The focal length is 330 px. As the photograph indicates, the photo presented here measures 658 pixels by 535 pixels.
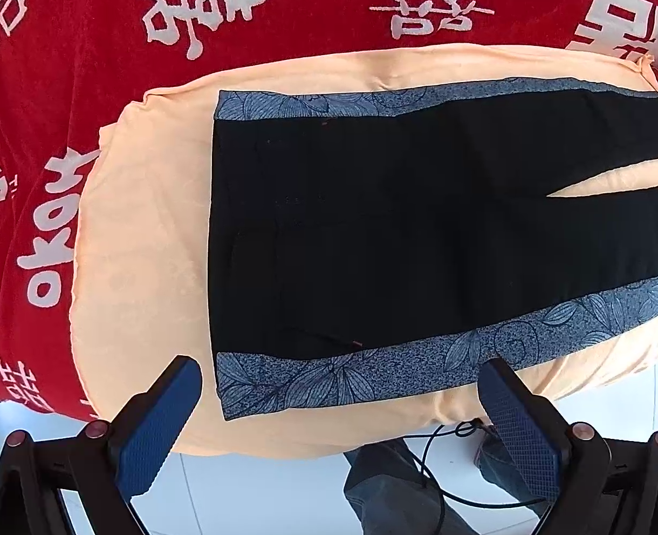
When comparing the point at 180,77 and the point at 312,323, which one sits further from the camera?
the point at 180,77

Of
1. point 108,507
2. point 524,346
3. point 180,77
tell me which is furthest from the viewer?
point 180,77

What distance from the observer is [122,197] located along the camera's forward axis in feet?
1.404

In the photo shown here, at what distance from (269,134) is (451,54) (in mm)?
308

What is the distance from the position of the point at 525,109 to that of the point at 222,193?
42.0 centimetres

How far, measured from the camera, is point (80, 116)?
1.481ft

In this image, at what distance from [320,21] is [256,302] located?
1.318 feet

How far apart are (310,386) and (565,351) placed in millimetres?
283

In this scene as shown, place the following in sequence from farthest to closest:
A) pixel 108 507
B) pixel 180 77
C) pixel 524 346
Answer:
pixel 180 77 > pixel 524 346 > pixel 108 507

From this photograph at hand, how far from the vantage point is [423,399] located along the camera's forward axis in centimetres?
34.1

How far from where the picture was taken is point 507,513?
70.2 cm

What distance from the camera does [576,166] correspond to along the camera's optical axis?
0.338 metres

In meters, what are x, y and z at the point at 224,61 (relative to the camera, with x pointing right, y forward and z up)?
(-0.169, 0.441, 0.328)

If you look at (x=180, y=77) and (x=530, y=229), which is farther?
(x=180, y=77)

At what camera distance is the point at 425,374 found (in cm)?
30.3

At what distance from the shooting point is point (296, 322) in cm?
32.9

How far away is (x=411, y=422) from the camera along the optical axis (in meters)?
0.341

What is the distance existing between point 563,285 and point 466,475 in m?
0.750

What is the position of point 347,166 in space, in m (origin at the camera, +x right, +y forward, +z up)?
(0.022, 0.378, 0.119)

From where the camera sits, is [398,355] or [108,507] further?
[398,355]

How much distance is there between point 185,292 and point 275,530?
2.958 ft

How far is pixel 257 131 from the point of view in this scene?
378 mm

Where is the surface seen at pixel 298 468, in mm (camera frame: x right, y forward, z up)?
(-91, 840, -582)
